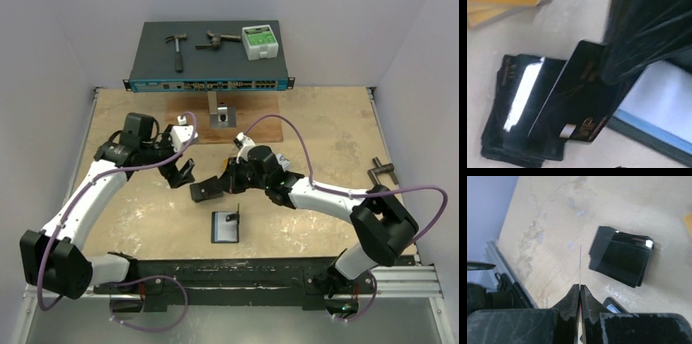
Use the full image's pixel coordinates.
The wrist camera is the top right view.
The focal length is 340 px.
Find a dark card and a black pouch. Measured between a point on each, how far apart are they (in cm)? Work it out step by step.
Dark card: pixel (575, 97), depth: about 23.1 cm
Black pouch: pixel (520, 113), depth: about 30.5 cm
Difference in the image plane: about 4.1 cm
Depth difference = 30.5 - 23.1 = 7.4 cm
Total distance = sqrt(difference in the image plane^2 + depth difference^2) = sqrt(4.1^2 + 7.4^2) = 8.5 cm
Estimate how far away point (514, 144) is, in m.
0.303
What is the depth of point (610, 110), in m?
0.240
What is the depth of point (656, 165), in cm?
33.2
